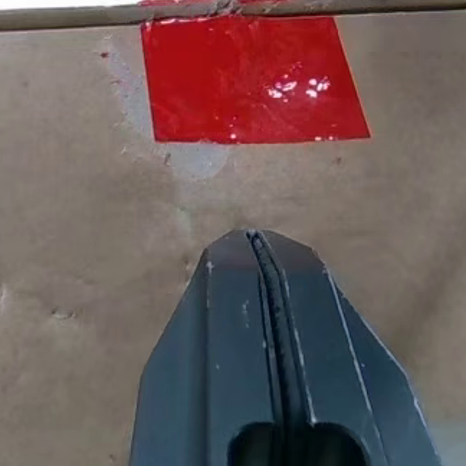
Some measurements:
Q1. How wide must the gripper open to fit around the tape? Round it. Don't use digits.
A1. four centimetres

